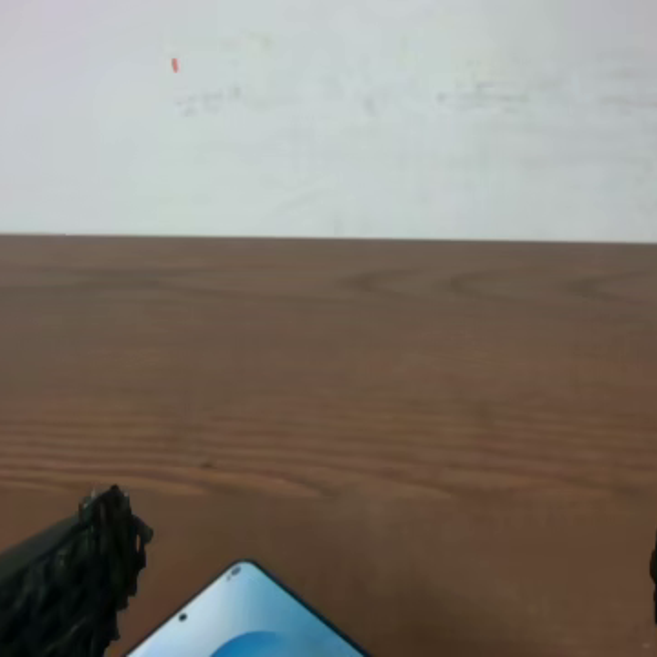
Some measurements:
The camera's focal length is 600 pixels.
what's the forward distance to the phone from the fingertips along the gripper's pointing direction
~9.9 centimetres
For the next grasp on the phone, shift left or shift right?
left
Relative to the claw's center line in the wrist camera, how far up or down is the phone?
14.8 centimetres down
